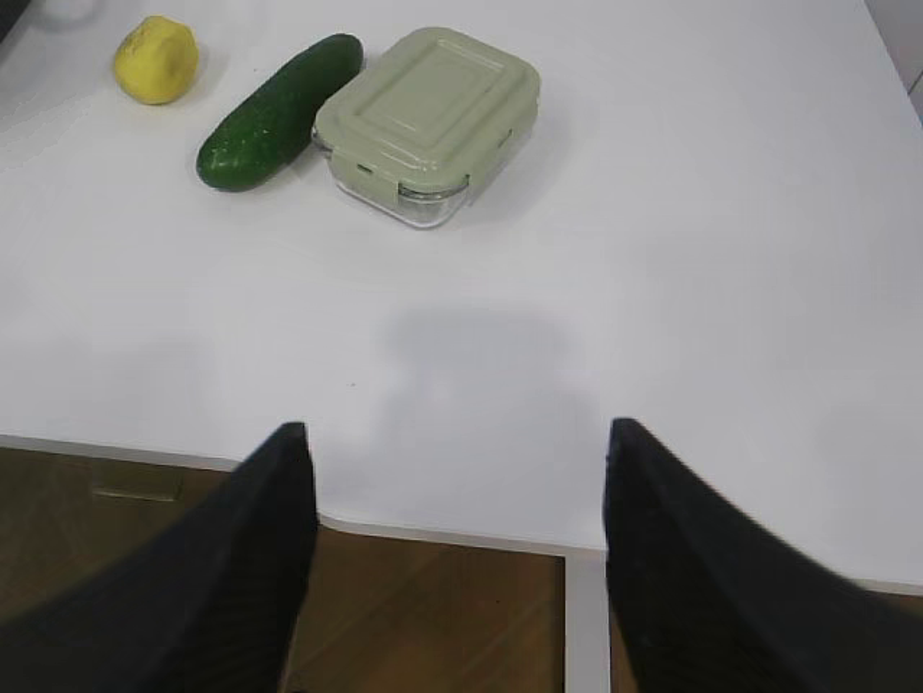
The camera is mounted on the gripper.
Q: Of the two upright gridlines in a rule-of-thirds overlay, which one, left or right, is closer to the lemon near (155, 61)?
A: Left.
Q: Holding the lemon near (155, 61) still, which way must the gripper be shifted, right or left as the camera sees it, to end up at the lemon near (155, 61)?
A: Left.
